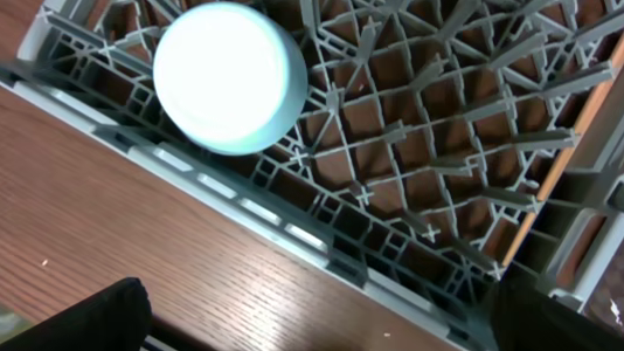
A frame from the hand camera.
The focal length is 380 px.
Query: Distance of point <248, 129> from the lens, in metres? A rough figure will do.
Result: Approximately 0.27m
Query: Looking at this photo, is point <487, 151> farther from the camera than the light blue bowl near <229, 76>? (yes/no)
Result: Yes
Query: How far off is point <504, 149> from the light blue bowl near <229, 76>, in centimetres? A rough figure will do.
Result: Approximately 25cm
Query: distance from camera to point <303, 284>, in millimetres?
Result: Approximately 361mm
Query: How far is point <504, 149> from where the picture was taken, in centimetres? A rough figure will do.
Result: Approximately 34cm
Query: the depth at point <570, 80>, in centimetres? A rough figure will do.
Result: Approximately 30cm
